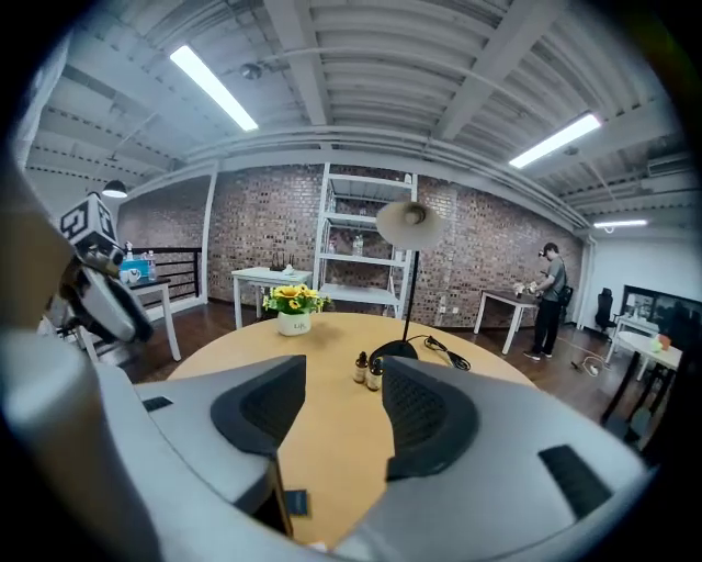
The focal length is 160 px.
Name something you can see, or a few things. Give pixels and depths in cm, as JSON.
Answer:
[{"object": "brown bottles", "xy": [360, 372], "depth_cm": 36.2}]

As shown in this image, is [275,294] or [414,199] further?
[414,199]

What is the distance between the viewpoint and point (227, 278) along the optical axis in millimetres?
2510

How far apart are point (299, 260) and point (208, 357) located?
2.143 metres

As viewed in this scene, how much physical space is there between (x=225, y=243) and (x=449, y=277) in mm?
3719

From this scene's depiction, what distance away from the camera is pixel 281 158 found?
7.331 ft

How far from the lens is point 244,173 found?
90.79 inches

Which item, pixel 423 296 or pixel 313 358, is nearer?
pixel 313 358

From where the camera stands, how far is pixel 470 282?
2.323m

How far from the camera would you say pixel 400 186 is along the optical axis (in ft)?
5.295

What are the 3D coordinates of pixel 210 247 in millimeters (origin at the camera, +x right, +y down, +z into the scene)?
(-2479, -478, 2464)

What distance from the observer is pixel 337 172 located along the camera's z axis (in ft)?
7.426

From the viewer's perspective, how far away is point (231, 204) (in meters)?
2.368

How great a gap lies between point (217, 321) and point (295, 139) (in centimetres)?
276.7

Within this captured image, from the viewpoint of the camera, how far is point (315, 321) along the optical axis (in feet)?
2.349

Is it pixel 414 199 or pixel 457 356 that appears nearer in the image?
pixel 457 356

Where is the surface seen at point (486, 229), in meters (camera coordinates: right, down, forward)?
(2.305, -0.732, 2.228)

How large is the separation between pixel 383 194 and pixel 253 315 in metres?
2.570
